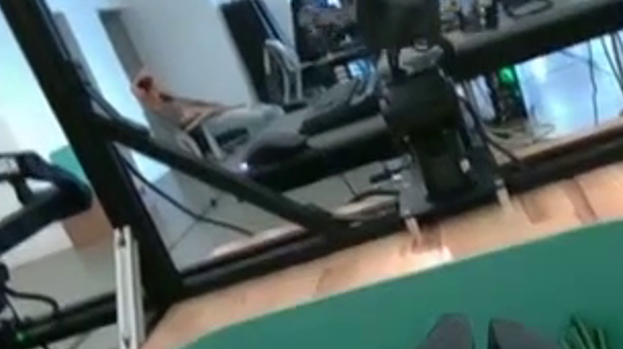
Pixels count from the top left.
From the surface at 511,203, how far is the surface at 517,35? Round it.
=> 42cm
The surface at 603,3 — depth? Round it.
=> 102cm
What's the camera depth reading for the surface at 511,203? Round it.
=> 71cm
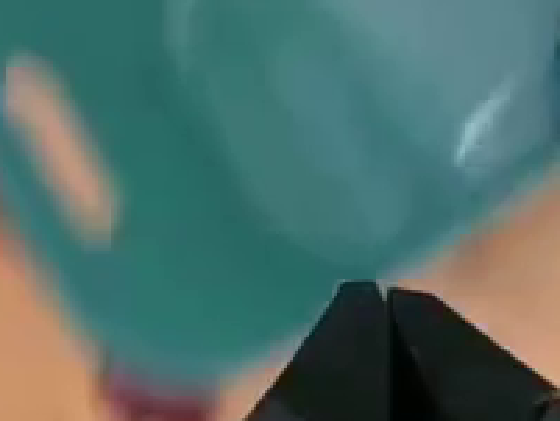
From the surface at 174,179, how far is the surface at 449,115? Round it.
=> 10cm
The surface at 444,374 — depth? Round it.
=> 8cm
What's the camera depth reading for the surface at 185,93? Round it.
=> 35cm
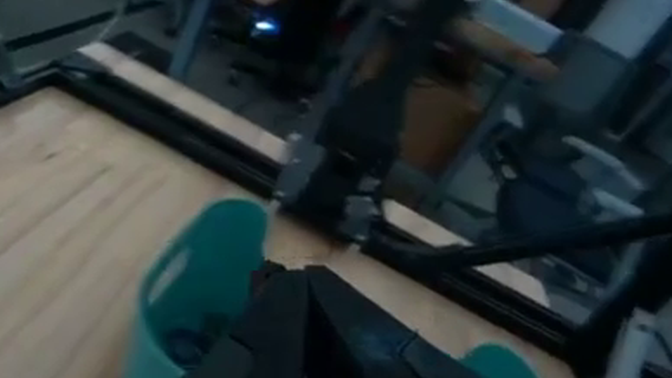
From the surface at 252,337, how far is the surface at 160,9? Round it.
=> 390cm
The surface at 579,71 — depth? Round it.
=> 302cm
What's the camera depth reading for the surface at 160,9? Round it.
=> 360cm
